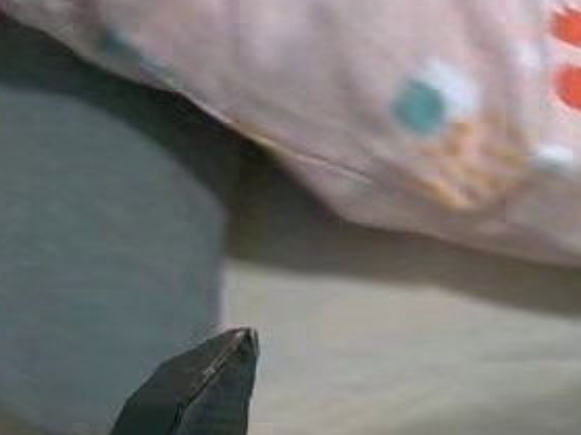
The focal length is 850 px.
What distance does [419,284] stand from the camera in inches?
18.17

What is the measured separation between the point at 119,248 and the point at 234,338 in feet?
0.884

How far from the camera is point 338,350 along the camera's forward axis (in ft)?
1.456

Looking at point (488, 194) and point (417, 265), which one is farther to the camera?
point (417, 265)

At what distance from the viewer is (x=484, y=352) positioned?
45.3cm

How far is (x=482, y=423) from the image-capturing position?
467 millimetres

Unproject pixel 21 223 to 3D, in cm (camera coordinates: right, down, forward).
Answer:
(-10.5, 0.3, 36.6)

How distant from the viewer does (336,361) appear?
442mm

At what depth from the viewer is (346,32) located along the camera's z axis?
13.69 inches

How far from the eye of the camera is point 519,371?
1.501 feet

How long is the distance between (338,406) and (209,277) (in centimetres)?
10.2

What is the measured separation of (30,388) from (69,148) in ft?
0.329

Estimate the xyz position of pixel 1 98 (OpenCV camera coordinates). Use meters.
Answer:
(-0.119, -0.049, 0.386)

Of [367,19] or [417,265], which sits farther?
[417,265]

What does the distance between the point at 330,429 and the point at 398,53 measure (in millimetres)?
196

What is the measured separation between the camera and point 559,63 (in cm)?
37.8

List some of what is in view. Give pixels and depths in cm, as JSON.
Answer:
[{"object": "pink pillow", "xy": [461, 26], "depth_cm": 36.6}]

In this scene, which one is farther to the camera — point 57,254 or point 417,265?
point 417,265
